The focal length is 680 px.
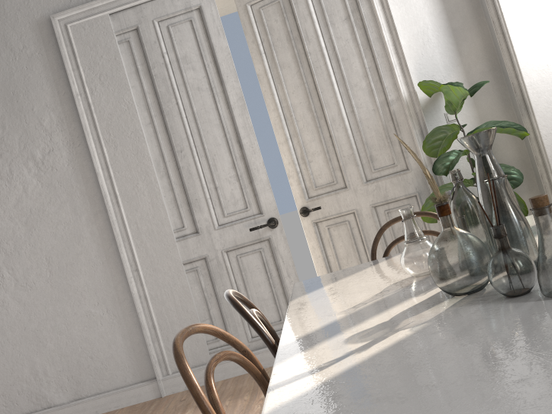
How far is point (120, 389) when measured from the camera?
5.00m

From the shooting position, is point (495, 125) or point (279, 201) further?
point (279, 201)

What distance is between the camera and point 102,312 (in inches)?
197

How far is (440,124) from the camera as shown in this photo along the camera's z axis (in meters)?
4.82

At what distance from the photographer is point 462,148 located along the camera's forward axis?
15.8ft

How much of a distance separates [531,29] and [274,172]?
42.2m

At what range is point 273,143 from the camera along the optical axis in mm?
46232

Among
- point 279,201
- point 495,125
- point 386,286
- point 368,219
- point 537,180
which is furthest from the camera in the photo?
point 279,201

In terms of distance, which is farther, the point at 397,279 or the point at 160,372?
the point at 160,372

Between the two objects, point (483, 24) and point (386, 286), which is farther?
point (483, 24)

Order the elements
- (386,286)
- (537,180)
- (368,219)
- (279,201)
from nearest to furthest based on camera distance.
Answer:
(386,286), (537,180), (368,219), (279,201)

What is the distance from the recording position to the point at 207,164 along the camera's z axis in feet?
16.3

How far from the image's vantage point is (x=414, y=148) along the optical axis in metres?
4.85

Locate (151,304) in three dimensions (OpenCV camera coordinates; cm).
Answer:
(-92, 72, 498)

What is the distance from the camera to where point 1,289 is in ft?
16.6

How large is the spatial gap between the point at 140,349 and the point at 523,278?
3.91 meters

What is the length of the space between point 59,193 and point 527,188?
3.39 m

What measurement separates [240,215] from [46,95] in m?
1.71

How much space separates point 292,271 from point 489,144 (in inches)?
121

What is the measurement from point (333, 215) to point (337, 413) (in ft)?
13.4

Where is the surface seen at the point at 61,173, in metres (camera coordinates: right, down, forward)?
(-1.60, -0.25, 5.00)

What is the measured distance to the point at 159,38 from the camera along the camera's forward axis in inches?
194

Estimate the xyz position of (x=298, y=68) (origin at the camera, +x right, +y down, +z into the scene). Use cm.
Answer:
(17, -106, 517)
